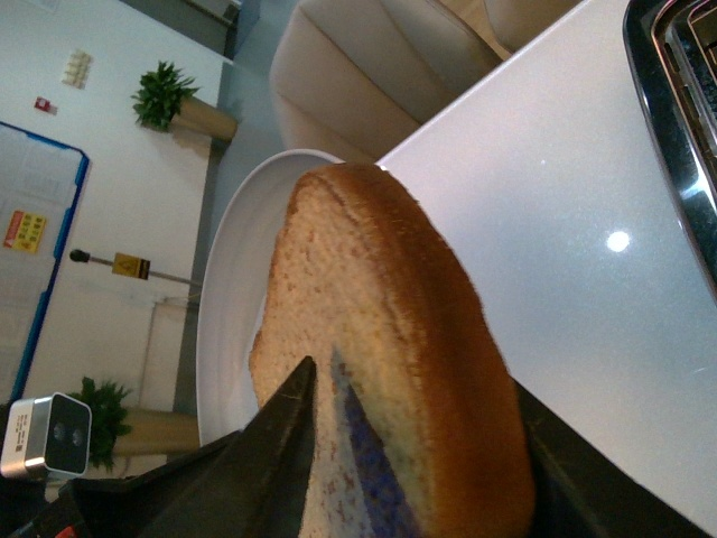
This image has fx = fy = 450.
Would you say the bread at <381, 315> lies more than 10 centimeters from where the camera is? Return JSON. Answer: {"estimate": false}
depth of the plate at <230, 291>
In centimeters, please. Return JSON. Answer: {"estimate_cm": 26.9}
Give the depth of the point at <449, 254> relative to the camera. In centimeters, please. Return JSON. Answer: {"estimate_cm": 7.7}
which is nearer, the point at <520, 175> or the point at <276, 492>
Return JSON. Answer: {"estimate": "point at <276, 492>"}
Along the viewing direction, how far away is the point at <313, 237>, in centimeters? Return JSON. Answer: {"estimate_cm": 10.7}
How much distance separates the camera from the point at <338, 458>, in centimeters? Return JSON. Answer: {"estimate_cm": 10.5}
